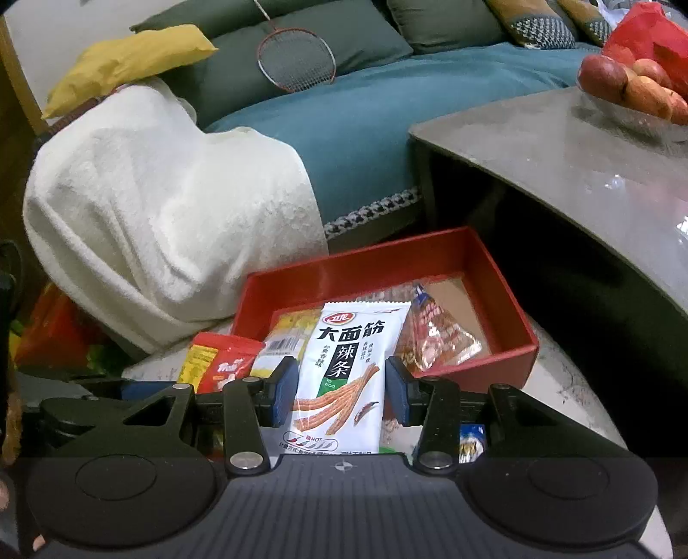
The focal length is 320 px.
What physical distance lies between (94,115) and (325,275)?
41.0 centimetres

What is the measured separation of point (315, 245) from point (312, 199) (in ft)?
0.203

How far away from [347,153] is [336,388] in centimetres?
32.7

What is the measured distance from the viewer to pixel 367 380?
0.454 ft

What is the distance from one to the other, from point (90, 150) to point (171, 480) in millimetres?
399

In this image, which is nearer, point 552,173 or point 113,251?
point 552,173

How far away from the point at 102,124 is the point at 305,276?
13.65 inches

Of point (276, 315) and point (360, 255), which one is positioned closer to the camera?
point (360, 255)

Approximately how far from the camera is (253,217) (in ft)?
1.195

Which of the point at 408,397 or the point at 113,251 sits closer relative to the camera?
the point at 408,397

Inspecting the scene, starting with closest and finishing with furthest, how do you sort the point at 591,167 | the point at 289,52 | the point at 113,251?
the point at 591,167 < the point at 113,251 < the point at 289,52

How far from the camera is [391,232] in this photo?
1.542 feet

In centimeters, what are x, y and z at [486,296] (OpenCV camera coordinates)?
(15.8, 0.6, 33.1)

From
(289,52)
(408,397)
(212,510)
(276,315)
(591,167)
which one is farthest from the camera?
(289,52)

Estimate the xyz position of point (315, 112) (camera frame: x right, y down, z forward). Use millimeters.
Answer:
(-52, -319, 513)

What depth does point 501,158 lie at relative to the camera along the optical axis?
282mm

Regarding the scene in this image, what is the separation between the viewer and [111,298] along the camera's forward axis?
0.338 m

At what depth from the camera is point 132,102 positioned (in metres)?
0.372

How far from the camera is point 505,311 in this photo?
280 millimetres

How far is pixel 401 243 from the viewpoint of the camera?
1.223 ft

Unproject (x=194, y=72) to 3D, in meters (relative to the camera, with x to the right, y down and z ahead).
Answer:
(-0.396, -0.578, 0.636)

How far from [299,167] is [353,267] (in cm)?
14.2

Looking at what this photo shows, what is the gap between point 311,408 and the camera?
13.4cm
